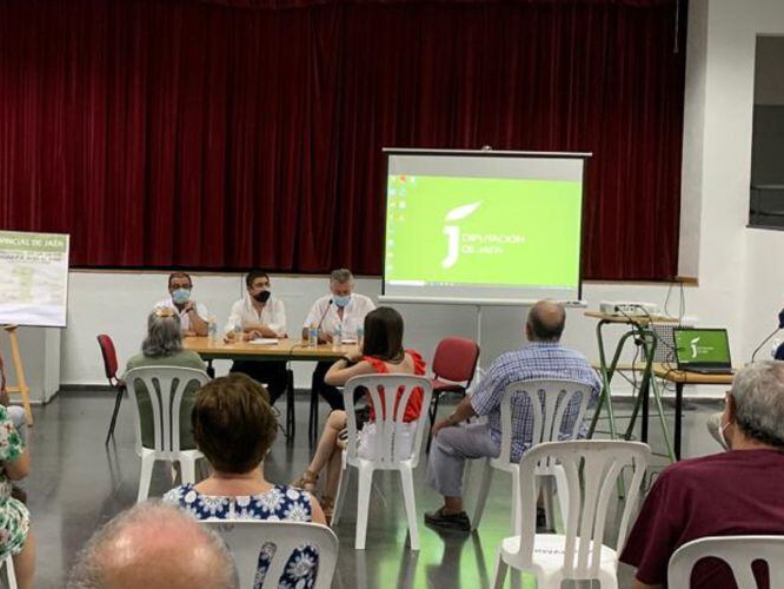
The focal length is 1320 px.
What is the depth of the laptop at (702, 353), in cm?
728.5
